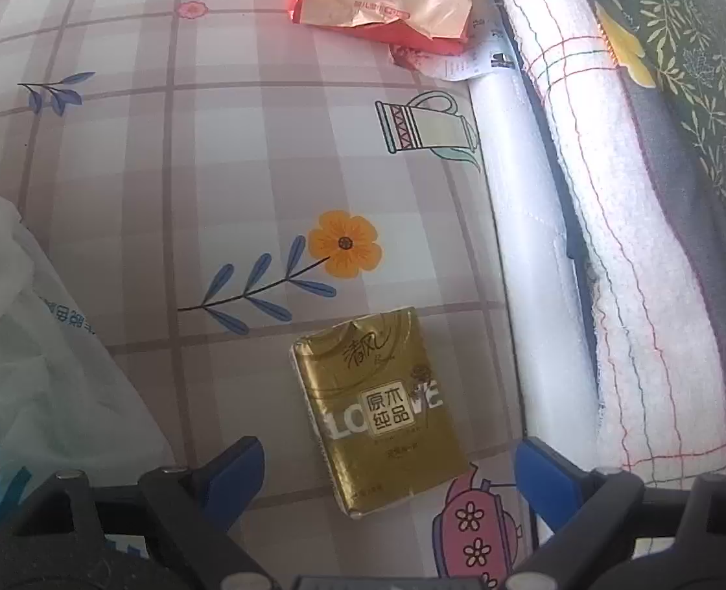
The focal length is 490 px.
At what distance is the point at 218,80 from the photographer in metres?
0.26

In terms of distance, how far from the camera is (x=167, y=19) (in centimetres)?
26.3

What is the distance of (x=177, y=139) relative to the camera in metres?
0.24

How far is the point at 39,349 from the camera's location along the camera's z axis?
13.5cm

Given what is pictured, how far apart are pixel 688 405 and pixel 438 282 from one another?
14.5 cm

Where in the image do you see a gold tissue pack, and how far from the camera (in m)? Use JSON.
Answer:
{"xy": [386, 408], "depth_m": 0.187}

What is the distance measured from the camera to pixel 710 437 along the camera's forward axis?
188mm

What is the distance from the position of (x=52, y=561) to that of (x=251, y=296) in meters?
0.17

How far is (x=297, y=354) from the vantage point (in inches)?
7.50

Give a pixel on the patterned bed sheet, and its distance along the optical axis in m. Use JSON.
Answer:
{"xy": [191, 117], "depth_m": 0.242}

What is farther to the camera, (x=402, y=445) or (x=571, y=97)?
(x=571, y=97)

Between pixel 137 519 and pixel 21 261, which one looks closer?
pixel 137 519

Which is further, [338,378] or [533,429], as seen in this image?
[533,429]

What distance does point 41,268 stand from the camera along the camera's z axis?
0.557 feet

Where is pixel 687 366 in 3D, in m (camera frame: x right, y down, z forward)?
(0.164, 0.034, 0.203)

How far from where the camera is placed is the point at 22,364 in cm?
12.4

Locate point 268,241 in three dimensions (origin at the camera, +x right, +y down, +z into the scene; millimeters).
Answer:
(-46, -26, 230)

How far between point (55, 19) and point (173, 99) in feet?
0.43

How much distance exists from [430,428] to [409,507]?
45 mm
